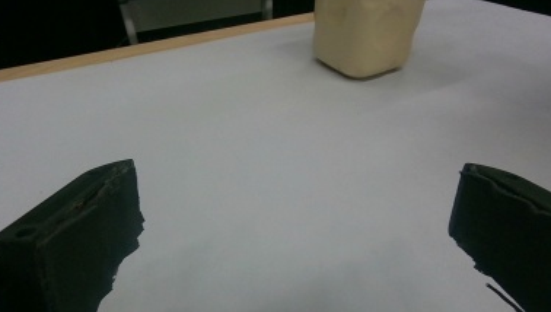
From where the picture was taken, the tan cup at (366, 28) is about 28.3 cm away.
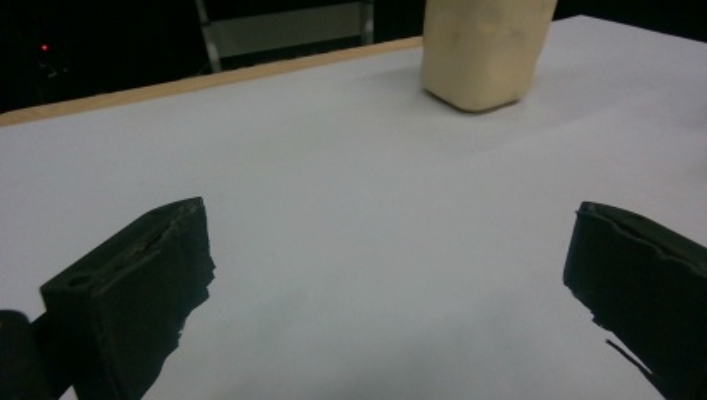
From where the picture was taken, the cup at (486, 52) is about 27.9 cm away.
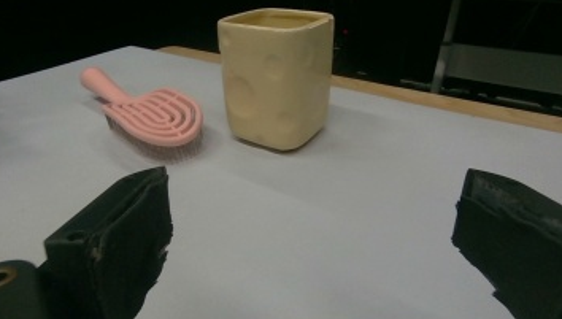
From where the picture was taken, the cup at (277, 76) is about 27.5 cm away.
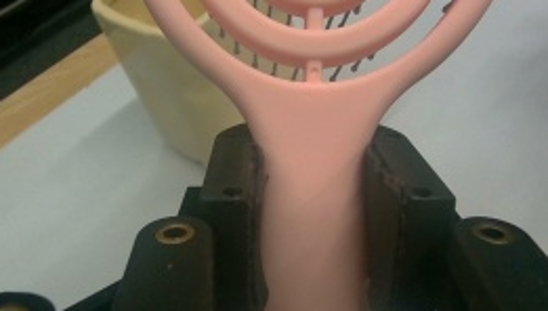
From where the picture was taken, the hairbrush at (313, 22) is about 7.9 cm away.
